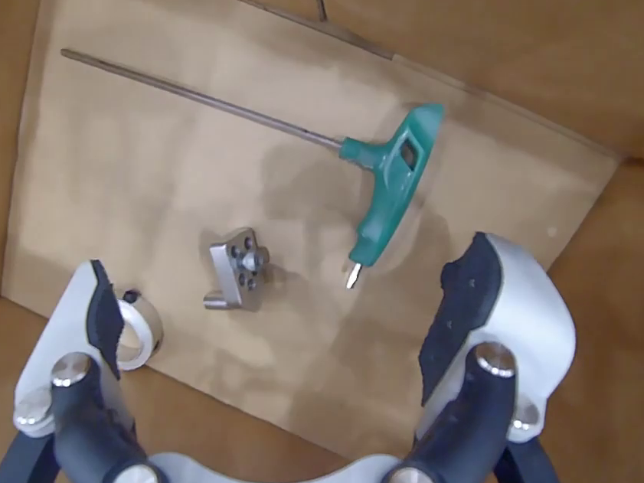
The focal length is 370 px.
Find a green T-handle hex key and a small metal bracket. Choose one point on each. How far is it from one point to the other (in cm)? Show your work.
Green T-handle hex key: pixel (392, 182), depth ≈ 15.7 cm
Small metal bracket: pixel (238, 271), depth ≈ 17.6 cm
Difference in the image plane ≈ 7.9 cm
Depth difference = 17.6 - 15.7 = 1.9 cm
Distance = √(difference in the image plane² + depth difference²) = √(7.9² + 1.9²) = 8.1 cm
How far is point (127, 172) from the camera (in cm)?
19.8
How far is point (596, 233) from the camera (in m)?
0.150
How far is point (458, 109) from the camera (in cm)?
15.9
